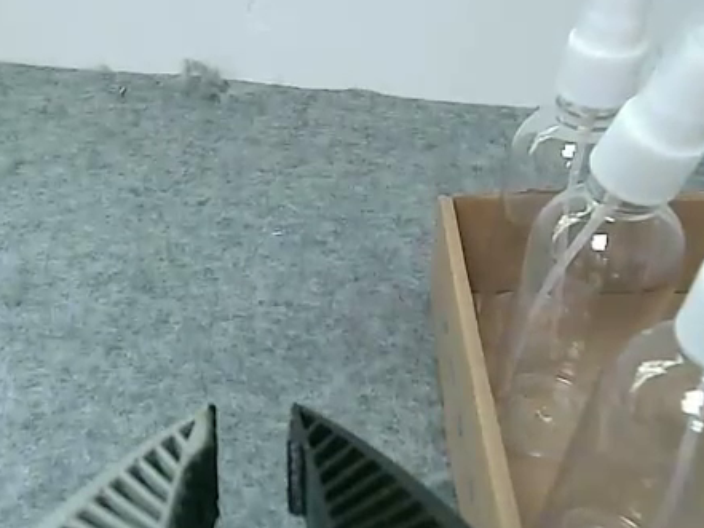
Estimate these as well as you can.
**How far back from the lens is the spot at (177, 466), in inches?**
The camera is 4.2 in from the spot at (177, 466).

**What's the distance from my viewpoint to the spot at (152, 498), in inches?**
It's roughly 3.9 in from the lens.

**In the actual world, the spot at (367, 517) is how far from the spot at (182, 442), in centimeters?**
Approximately 3.2 cm.

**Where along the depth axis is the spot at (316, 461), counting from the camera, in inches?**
Roughly 4.6 in.

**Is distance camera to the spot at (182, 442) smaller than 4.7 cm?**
nope

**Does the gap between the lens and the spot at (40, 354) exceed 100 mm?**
yep

